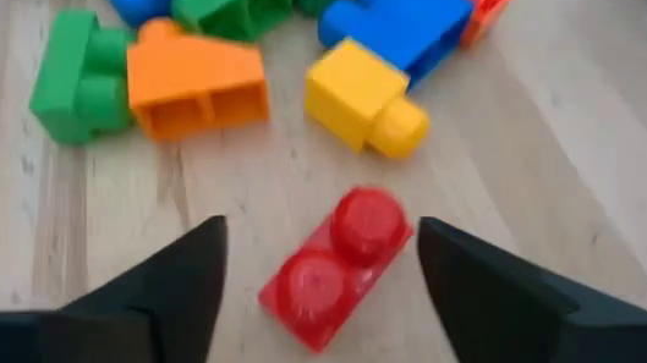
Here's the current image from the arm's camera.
I'd like to know the distance between the orange brick at pixel 198,84 and the green brick at pixel 78,105.
Answer: roughly 0.057 m
Tell me the width of the yellow brick at pixel 358,103 in the real world.
Answer: I'd put it at 0.040 m.
Tell me the distance from the viewpoint to the green brick at pixel 78,105.
Answer: Looks like 0.181 m.
